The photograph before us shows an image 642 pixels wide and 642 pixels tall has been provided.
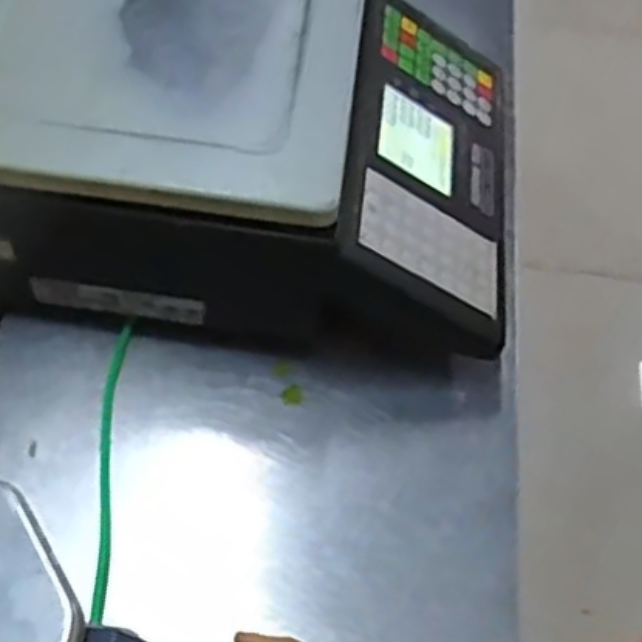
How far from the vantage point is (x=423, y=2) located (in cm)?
110.6

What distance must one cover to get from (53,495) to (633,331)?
166.5 cm

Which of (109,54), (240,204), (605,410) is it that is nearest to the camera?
(240,204)

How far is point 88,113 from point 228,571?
0.32 m

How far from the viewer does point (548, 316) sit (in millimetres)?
2090

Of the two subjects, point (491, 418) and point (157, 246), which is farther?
point (491, 418)

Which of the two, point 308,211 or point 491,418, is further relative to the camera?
point 491,418

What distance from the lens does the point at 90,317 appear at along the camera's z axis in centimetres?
72.2

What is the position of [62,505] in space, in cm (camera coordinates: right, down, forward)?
(-17.7, 12.6, 64.0)

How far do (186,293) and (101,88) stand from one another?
0.489 ft

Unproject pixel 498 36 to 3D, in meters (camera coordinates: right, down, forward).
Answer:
(0.193, -0.308, 1.063)

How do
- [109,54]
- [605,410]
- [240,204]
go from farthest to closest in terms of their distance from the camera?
[605,410] > [109,54] > [240,204]

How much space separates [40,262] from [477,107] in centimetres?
40.4

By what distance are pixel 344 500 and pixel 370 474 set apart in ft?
0.09

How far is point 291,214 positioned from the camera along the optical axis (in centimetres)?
61.3

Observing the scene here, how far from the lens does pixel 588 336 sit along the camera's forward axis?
6.901 ft

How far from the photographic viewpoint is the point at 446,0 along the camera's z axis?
109.0 cm

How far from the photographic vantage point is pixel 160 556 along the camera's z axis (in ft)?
2.09

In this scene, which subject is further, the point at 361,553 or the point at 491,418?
the point at 491,418

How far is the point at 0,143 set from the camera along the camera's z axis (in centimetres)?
61.6

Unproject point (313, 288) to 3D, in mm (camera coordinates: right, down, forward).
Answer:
(-6, -22, 669)

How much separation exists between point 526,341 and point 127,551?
63.99 inches

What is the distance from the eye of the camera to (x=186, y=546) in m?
0.64
